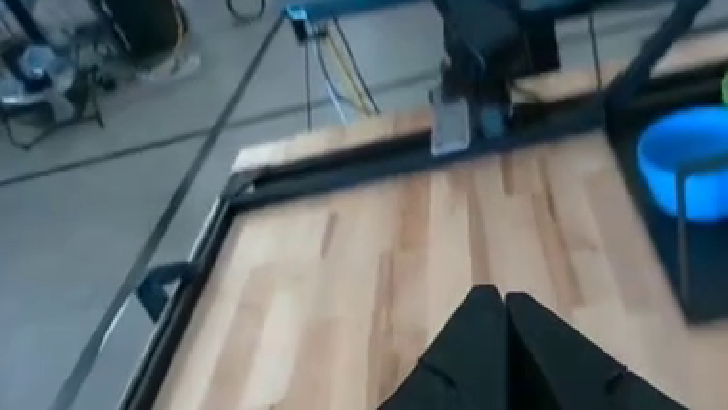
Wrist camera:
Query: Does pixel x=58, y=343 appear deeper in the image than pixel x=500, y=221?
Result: yes
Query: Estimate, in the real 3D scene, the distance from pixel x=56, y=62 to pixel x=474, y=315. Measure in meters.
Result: 4.69 m
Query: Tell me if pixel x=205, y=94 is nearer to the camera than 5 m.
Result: yes
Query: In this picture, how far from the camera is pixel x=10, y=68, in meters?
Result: 4.17 m
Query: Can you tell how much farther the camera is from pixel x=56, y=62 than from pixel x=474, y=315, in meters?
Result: 4.16 m
